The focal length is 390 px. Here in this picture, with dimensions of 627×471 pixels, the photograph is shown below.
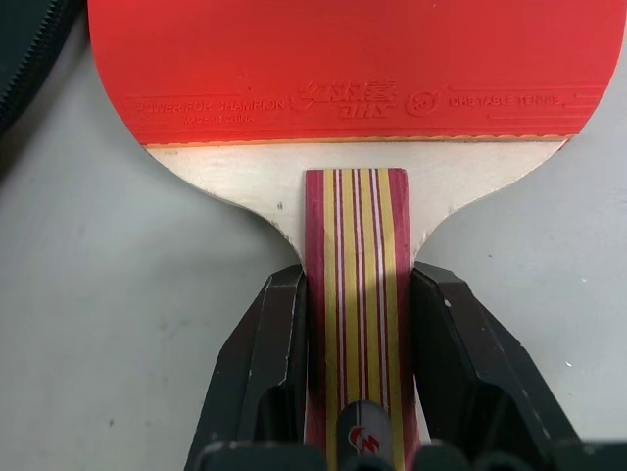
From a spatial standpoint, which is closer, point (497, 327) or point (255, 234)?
point (497, 327)

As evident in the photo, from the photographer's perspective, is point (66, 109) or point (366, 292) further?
point (66, 109)

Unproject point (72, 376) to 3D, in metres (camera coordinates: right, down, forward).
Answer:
(-0.069, 0.042, 0.112)

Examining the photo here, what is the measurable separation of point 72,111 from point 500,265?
143 mm

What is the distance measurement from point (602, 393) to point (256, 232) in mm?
107

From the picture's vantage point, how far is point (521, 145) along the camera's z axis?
0.329 ft

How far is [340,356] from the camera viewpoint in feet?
0.264

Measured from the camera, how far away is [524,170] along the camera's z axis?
0.099 meters

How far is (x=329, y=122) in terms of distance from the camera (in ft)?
0.324

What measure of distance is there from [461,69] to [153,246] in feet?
0.328

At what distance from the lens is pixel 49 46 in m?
0.115

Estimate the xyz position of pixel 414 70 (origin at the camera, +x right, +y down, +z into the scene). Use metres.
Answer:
(0.027, -0.042, 0.098)

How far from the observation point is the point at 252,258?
0.114 meters

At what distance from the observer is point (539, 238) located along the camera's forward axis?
0.113 metres

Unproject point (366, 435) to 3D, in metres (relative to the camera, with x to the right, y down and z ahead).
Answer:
(0.011, 0.038, 0.074)

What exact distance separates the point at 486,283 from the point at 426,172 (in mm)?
39

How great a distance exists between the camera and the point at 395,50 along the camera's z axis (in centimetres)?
9.8

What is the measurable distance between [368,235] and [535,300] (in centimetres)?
5.9

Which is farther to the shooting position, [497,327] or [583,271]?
[583,271]

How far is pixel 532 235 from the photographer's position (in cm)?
11.4

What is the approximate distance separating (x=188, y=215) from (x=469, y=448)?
92mm
